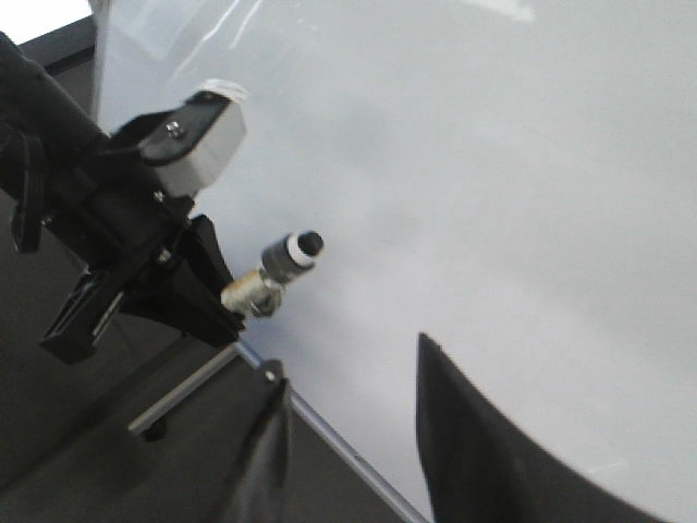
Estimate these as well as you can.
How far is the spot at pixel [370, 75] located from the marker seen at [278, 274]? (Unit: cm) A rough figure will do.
roughly 20 centimetres
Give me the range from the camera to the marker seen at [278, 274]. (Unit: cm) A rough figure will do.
roughly 29 centimetres
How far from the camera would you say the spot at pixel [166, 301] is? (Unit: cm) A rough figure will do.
roughly 30 centimetres
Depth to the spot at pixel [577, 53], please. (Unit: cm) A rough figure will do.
roughly 31 centimetres
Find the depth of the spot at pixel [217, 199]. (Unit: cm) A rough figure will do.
roughly 57 centimetres
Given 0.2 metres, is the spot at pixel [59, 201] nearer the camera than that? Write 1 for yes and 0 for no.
0
